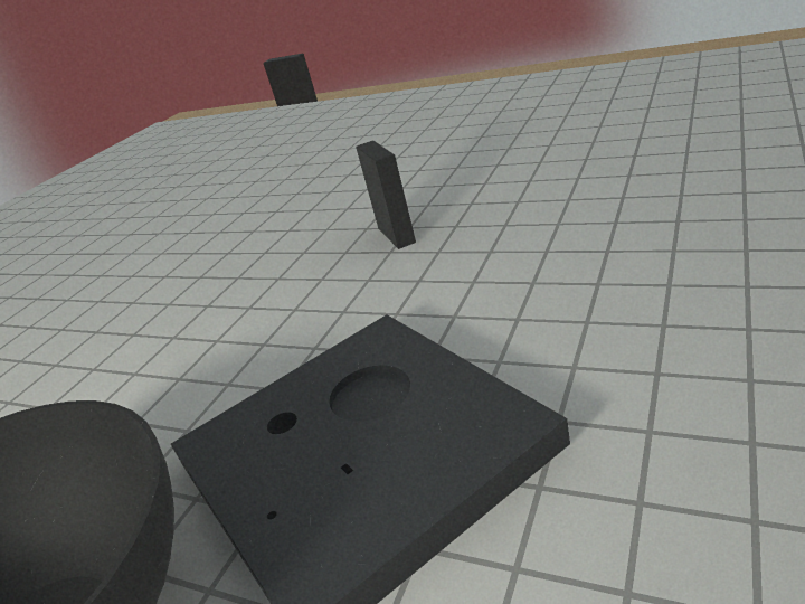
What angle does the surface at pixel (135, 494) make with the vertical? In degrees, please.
35 degrees
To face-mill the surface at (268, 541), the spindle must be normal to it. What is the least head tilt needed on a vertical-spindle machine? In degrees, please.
0 degrees
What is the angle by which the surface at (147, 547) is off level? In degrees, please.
83 degrees
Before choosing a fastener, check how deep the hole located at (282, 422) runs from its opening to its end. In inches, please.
0.5 inches
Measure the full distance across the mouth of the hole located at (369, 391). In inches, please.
2.1 inches
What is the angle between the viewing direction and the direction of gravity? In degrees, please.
59 degrees
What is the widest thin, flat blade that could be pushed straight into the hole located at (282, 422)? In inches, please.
0.8 inches
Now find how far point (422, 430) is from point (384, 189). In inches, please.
11.1 inches
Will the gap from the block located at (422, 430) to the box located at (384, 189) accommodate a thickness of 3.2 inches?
yes
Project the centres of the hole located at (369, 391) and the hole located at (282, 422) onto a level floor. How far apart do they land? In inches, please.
2.3 inches
